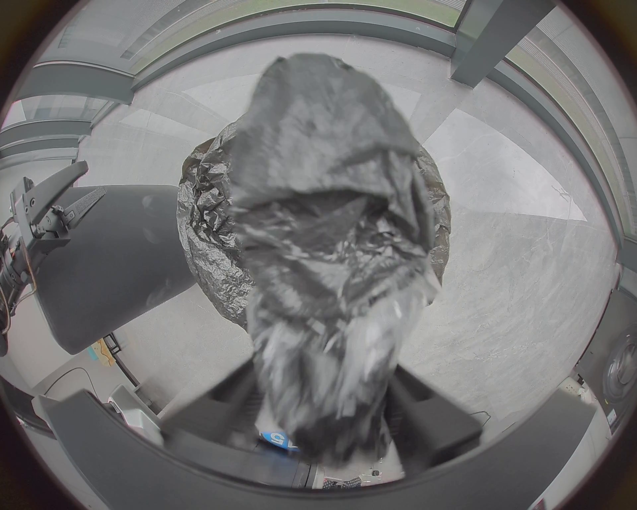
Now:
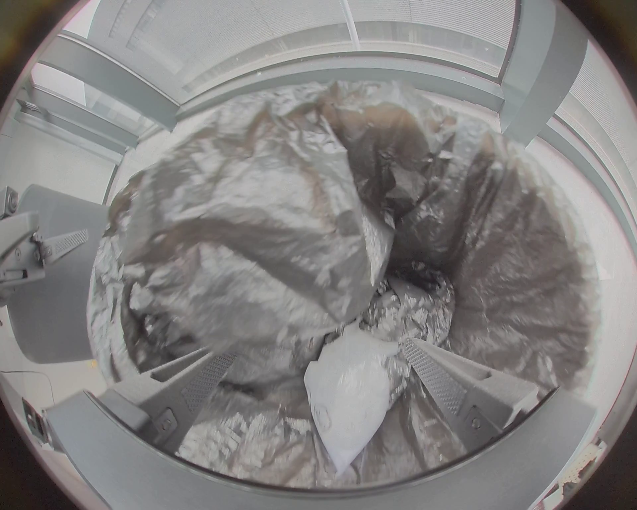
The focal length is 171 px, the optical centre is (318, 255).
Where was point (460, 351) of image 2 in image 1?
[412, 244]
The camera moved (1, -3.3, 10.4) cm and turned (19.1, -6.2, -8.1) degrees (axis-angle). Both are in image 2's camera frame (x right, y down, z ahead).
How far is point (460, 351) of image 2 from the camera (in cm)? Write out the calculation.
Match in image 1: (412, 244)
Lens distortion: too large to triangulate
Estimated depth ≈ 19.6 cm
